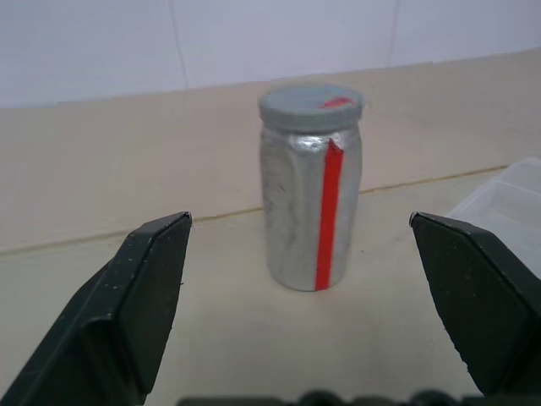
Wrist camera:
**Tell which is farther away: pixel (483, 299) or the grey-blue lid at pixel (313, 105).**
the grey-blue lid at pixel (313, 105)

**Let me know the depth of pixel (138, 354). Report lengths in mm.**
64mm

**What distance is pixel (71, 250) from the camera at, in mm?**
248mm

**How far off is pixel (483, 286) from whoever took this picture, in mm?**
70mm

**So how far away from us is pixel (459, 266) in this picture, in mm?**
79mm

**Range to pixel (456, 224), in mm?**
85mm

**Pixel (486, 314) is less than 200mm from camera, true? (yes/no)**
yes

